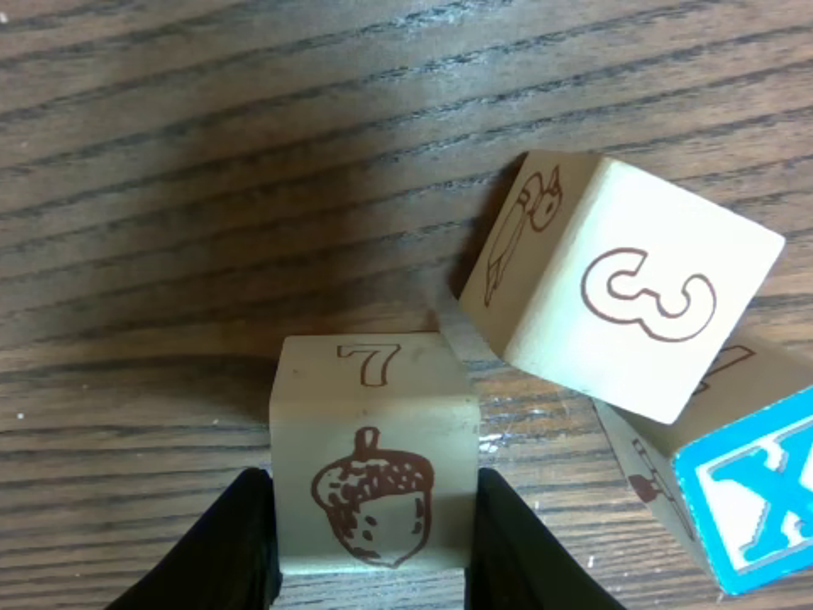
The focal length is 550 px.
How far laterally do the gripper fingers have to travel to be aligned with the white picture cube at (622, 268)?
3.6 cm right
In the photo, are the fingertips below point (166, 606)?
nope
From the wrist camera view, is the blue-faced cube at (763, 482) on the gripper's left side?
nope
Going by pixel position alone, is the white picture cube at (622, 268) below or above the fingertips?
above
